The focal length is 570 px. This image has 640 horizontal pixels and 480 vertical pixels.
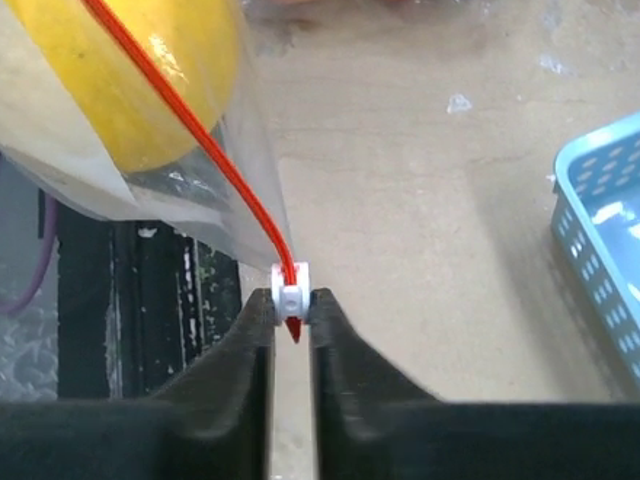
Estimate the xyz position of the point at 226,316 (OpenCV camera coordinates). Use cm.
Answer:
(-6.7, 5.4, 40.7)

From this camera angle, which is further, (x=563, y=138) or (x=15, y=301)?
(x=15, y=301)

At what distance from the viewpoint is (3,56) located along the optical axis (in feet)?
0.412

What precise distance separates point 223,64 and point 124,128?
0.107 feet

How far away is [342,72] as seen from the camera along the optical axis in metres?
0.446

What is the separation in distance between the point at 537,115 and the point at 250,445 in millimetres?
379

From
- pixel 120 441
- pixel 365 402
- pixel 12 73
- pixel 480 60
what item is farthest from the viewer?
pixel 480 60

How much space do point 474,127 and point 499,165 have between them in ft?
0.111

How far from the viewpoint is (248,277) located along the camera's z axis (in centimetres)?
41.3

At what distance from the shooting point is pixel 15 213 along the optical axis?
1.526 feet

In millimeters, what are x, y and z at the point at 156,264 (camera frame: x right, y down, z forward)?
(-123, 18, 426)

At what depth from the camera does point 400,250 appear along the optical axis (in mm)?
392

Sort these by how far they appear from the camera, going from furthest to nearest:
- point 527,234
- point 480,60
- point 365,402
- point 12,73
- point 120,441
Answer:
point 480,60, point 527,234, point 12,73, point 365,402, point 120,441

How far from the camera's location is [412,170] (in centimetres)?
40.8

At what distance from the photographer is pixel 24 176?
1.559ft

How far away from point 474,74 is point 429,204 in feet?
0.346

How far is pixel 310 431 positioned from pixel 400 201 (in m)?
0.166

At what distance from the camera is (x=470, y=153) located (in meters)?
0.403

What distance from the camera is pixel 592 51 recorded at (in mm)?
407

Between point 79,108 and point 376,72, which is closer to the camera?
point 79,108

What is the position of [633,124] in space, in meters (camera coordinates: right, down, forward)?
(0.163, -0.060, 0.301)
